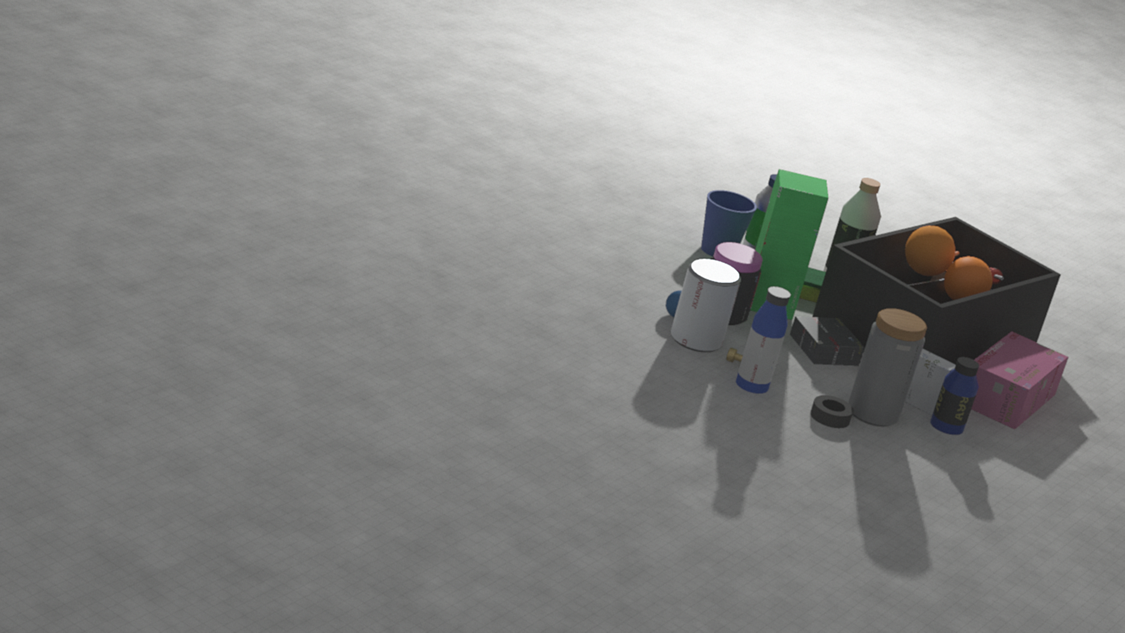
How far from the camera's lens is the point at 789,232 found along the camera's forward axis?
3.21 m

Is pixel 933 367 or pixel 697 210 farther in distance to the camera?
pixel 697 210

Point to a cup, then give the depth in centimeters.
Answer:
(726,218), 337.4 centimeters

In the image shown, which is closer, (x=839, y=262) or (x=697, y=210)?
(x=839, y=262)

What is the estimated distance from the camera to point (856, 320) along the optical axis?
3.24 metres

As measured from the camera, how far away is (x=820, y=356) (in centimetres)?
315.3

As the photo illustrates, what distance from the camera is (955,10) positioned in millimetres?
4879

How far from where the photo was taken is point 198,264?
9.888ft

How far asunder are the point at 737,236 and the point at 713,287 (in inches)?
13.63

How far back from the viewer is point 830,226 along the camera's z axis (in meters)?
3.63

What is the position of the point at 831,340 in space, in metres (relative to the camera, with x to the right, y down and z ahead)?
(0.377, 0.033, 3.167)

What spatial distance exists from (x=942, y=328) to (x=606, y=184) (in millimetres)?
663

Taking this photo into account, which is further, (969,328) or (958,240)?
(958,240)

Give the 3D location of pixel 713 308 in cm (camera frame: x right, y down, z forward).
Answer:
(20.5, -1.2, 307.8)

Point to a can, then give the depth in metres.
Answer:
(705, 305), 3.077 metres

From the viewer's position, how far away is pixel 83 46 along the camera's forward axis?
3605 mm

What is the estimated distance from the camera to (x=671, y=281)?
10.826 ft

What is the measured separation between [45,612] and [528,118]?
5.532 feet

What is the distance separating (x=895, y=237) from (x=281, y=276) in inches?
36.31
